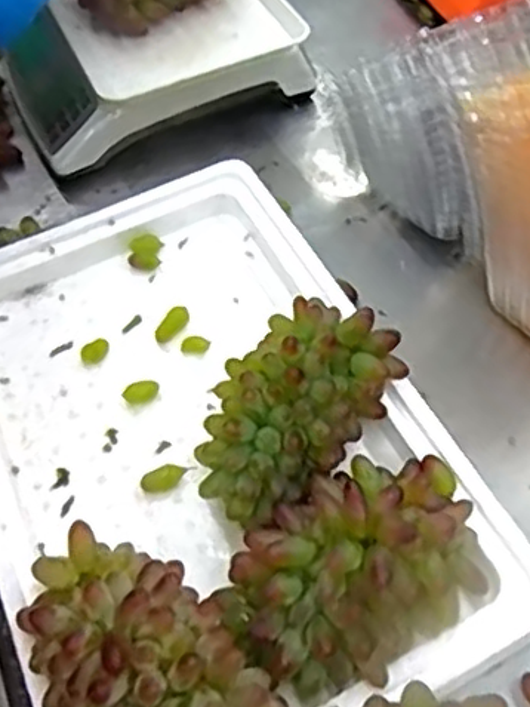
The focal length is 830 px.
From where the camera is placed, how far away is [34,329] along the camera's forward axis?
0.664 meters

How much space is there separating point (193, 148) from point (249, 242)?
16.1 cm

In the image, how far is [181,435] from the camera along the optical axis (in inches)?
23.77

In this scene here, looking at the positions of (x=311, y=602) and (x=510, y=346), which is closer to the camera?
(x=311, y=602)

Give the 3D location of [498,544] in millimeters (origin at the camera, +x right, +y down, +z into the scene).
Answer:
(143, 116, 517)

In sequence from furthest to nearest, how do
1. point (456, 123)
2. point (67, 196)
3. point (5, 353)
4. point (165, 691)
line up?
point (67, 196) → point (5, 353) → point (456, 123) → point (165, 691)

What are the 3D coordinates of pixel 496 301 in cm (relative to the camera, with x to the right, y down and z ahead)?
(18.2, -4.1, 64.7)

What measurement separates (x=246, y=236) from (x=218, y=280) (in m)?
0.051

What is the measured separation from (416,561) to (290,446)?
98 mm

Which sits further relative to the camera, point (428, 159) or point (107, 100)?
point (107, 100)

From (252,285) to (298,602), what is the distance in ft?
0.930

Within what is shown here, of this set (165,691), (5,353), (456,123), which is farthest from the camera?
(5,353)

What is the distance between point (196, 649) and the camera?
448 mm

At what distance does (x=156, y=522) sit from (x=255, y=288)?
206 millimetres

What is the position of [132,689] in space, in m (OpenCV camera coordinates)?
(-0.067, 0.170, 0.440)

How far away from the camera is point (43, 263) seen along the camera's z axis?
67.7cm

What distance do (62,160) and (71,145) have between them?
0.016 m

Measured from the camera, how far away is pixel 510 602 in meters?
0.499

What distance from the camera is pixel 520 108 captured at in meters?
0.512

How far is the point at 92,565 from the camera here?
1.660 ft

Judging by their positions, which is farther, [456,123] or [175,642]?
[456,123]

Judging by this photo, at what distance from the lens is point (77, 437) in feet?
1.998

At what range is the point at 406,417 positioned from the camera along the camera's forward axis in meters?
0.568
